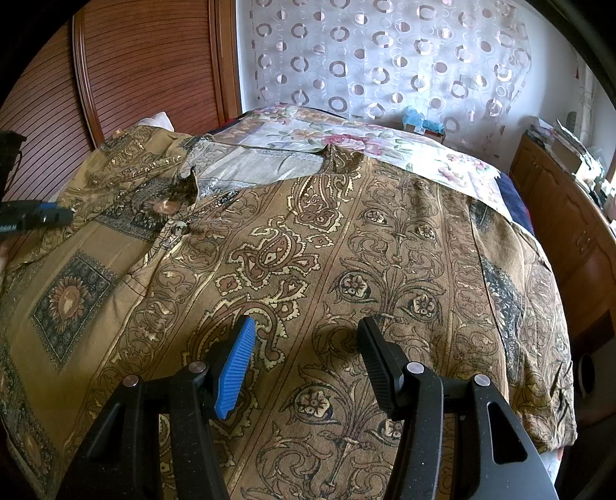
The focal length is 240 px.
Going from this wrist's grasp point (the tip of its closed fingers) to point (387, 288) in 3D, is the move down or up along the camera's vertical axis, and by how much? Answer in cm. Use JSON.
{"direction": "up", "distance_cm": 2.2}

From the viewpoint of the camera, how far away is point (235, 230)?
16.4 centimetres

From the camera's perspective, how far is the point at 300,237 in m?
0.162

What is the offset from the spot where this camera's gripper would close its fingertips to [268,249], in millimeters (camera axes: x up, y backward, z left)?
(46, -24, 25)

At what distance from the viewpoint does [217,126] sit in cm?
103.2

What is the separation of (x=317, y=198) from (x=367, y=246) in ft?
0.197

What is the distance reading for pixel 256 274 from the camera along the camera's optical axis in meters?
0.142

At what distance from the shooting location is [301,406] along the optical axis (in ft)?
0.316

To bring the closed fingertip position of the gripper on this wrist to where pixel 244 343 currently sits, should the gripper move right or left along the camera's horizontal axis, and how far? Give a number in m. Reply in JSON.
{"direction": "left", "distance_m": 0.027}

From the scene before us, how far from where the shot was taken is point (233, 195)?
0.188m

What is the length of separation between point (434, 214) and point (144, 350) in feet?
0.795

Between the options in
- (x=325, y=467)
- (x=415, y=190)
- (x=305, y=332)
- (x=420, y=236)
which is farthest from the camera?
(x=415, y=190)

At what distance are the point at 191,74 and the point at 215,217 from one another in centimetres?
105.1

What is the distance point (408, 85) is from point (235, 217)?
1862mm

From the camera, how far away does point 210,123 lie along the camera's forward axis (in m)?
0.973

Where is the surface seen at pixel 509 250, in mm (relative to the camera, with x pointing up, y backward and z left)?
(13, -171, -198)

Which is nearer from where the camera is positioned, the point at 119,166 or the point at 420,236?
the point at 420,236

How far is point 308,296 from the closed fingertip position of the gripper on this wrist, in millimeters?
19

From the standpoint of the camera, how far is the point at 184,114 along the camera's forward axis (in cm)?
79.6

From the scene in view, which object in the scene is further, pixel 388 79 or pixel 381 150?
pixel 388 79

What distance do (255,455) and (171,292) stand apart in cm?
10.4

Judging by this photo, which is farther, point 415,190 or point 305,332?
point 415,190

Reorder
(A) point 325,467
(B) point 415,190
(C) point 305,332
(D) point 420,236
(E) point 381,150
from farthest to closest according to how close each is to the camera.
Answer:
(E) point 381,150, (B) point 415,190, (D) point 420,236, (C) point 305,332, (A) point 325,467

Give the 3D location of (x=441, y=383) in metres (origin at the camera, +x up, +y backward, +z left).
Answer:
(-0.039, -0.061, -0.044)

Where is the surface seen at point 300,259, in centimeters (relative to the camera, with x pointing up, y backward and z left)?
(0.3, -15.0, 0.4)

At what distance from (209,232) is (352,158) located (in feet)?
0.532

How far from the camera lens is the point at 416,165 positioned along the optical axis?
0.816m
